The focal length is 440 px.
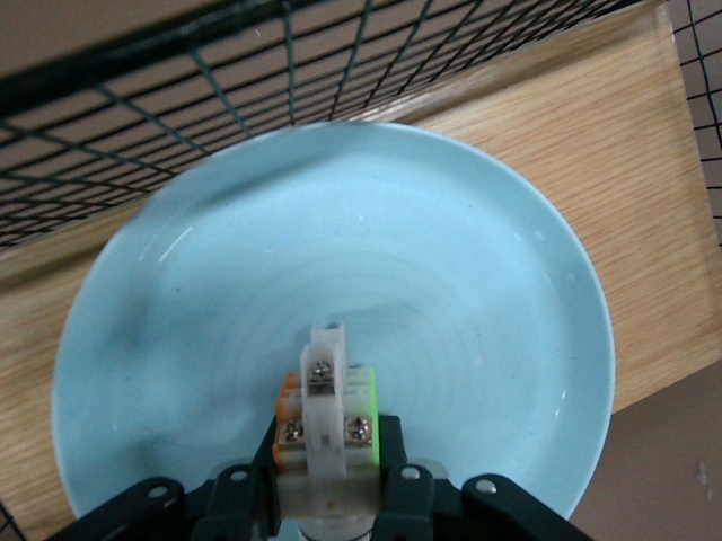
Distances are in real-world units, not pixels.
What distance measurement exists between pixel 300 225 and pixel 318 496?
84 millimetres

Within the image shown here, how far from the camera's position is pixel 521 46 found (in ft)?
0.51

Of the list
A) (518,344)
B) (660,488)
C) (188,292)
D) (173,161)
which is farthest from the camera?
(660,488)

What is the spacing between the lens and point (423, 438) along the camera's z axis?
0.17 m

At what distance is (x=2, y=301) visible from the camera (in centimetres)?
13.9

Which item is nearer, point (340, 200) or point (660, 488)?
point (340, 200)

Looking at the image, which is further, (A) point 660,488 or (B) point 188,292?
(A) point 660,488

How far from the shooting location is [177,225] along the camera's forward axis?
13.6cm

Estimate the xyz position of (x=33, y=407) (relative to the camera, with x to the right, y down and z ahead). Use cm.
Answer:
(-11.2, 4.5, 14.6)

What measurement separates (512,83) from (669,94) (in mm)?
65

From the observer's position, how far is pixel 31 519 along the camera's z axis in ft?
0.50

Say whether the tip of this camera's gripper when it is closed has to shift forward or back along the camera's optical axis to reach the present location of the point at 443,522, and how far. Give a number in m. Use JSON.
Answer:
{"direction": "back", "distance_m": 0.058}

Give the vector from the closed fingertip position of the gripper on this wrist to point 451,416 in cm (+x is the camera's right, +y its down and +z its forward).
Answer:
(4.5, -0.7, 0.7)

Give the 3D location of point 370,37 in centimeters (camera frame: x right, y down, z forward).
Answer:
(0.1, -4.9, 9.0)

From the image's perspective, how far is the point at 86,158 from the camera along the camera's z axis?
9.6cm

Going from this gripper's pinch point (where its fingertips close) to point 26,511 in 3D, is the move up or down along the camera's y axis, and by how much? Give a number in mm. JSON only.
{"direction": "down", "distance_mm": 20}

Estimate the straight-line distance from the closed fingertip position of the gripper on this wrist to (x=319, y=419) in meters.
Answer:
0.05

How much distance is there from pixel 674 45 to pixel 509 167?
3.45 inches

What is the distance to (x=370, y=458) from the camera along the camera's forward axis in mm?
121

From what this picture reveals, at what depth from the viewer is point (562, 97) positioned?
16.1 centimetres

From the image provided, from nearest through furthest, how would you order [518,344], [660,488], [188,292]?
[188,292]
[518,344]
[660,488]

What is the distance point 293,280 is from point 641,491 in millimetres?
423

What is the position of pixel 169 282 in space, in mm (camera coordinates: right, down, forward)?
(-64, 2, 143)

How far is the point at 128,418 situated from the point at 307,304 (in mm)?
71

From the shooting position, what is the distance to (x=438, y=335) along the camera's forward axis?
0.17m

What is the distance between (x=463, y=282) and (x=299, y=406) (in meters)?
0.07
